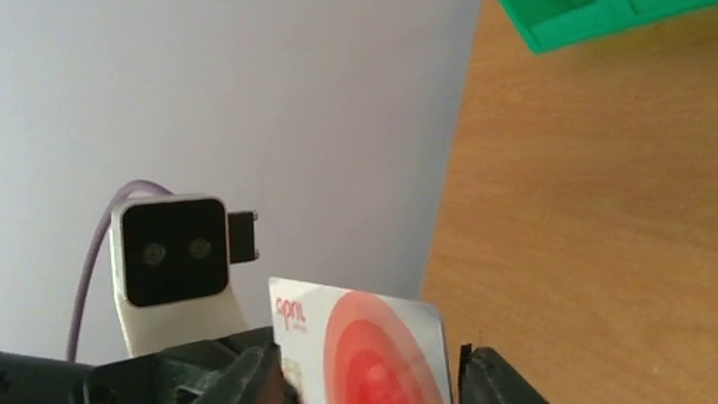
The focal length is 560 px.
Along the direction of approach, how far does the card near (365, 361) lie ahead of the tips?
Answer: 0.019 meters
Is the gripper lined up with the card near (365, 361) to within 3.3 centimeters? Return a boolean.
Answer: true
